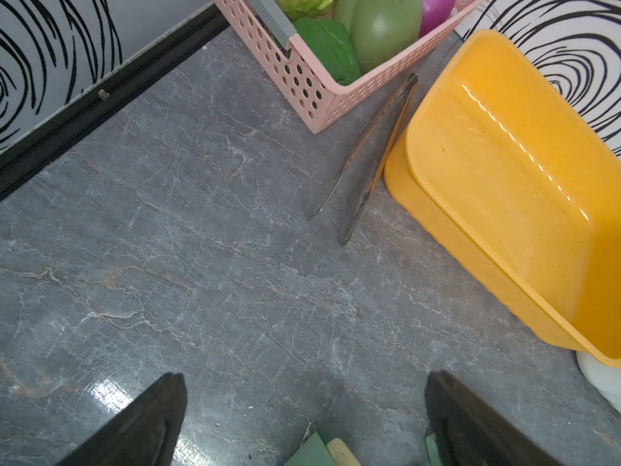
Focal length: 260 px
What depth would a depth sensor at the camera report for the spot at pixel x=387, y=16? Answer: 0.264 m
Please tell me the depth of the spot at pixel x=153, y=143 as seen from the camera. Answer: 0.253 m
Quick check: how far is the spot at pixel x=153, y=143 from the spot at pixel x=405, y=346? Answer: 0.334 m
